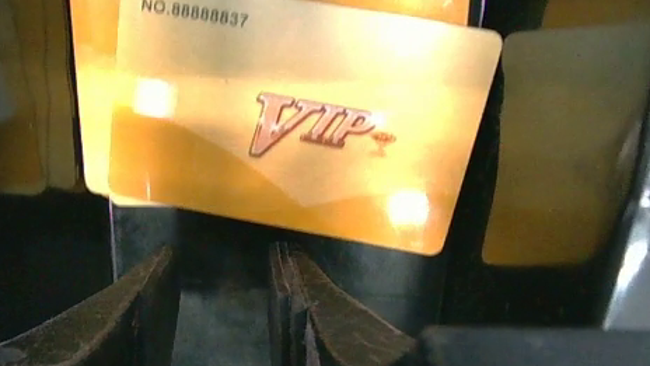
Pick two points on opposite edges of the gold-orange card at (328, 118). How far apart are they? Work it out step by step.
Physical size ≈ 9.0 cm
Opposite edges: (79, 74), (471, 144)
Size in pixels = √((471 - 79)² + (144 - 74)²) = 398 px
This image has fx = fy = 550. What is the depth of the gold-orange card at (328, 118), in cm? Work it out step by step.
Distance from the camera = focal length × physical size / size in pixels = 550 × 9.0 / 398 = 12.4 cm
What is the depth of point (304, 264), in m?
0.121
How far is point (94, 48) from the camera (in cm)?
12.5
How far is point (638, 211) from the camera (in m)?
0.068
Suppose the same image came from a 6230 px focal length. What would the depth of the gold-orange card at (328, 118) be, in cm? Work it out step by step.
Distance from the camera = focal length × physical size / size in pixels = 6230 × 9.0 / 398 = 140.9 cm
